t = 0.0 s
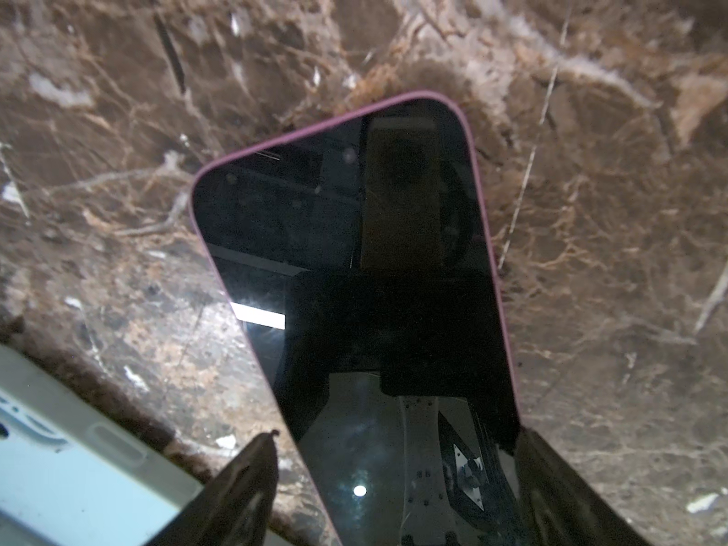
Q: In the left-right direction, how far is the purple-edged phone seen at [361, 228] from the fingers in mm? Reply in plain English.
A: Something like 8 mm to the left.
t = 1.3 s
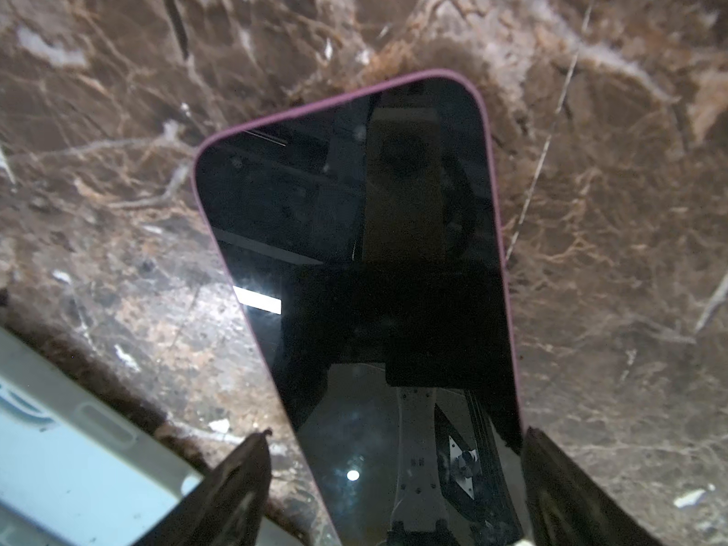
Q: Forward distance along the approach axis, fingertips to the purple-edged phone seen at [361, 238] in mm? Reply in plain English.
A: Looks like 17 mm.
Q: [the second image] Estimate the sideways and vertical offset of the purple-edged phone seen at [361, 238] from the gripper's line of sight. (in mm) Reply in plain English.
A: 8 mm to the left and 58 mm up to line up with the purple-edged phone seen at [361, 238].
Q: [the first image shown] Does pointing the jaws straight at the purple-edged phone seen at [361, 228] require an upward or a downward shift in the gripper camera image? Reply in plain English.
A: Up, in its own frame.
